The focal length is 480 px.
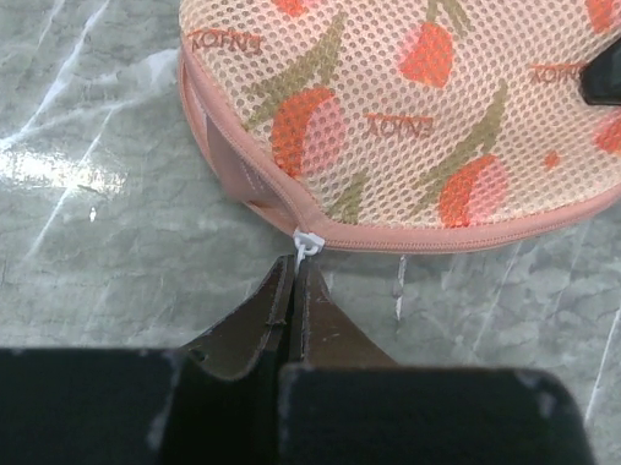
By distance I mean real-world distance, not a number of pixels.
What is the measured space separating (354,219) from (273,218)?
3.1 cm

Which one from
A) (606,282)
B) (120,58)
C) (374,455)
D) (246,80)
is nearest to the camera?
(374,455)

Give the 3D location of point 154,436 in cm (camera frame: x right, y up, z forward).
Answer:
(-1.1, -1.4, 3.4)

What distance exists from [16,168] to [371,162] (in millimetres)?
117

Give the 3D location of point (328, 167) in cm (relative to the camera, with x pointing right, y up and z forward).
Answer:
(0.6, 2.0, 14.5)

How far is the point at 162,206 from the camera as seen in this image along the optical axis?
17.4 centimetres

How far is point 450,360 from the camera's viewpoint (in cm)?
21.4

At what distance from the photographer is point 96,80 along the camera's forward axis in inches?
6.63

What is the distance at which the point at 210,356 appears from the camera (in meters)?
0.076

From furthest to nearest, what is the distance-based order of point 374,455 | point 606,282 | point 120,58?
point 606,282
point 120,58
point 374,455

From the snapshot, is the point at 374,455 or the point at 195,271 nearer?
the point at 374,455

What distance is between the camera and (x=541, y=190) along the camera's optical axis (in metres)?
0.152

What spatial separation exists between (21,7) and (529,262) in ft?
0.780

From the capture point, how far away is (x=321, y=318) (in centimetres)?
9.7

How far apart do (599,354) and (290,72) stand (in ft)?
0.717

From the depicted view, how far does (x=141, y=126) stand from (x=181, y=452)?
153 millimetres

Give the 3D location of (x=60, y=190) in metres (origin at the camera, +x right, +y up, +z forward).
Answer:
(-0.085, 0.014, 0.163)

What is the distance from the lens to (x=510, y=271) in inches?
9.02

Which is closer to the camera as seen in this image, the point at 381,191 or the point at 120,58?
the point at 381,191

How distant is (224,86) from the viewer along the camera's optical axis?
139 mm

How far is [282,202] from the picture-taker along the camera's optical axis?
0.502ft

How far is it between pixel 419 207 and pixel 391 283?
62 millimetres

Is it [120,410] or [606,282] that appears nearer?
[120,410]
